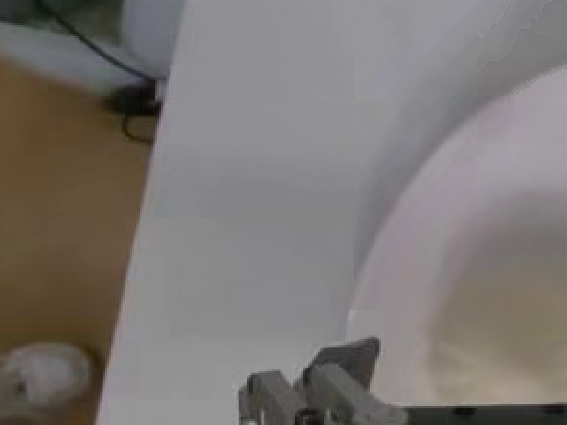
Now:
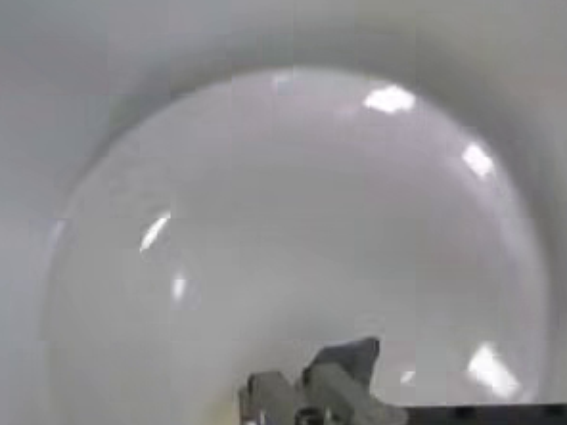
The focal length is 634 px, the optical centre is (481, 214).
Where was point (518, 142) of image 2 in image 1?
out of view
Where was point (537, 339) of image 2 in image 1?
out of view
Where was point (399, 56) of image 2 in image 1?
out of view
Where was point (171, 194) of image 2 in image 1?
[468, 250]
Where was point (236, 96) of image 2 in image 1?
[533, 107]
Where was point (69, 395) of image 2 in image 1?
out of view
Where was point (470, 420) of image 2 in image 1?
on the gripper
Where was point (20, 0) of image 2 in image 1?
[252, 43]
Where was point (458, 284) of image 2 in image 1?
out of view
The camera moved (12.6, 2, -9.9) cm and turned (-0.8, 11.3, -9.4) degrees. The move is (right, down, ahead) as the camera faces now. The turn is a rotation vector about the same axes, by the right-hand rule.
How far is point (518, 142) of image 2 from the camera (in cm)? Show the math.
Match in image 1: out of view, so can't triangulate
Estimated depth ~ 45.8 cm
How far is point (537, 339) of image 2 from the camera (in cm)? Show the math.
Match in image 1: out of view, so can't triangulate
Estimated depth ~ 43.6 cm
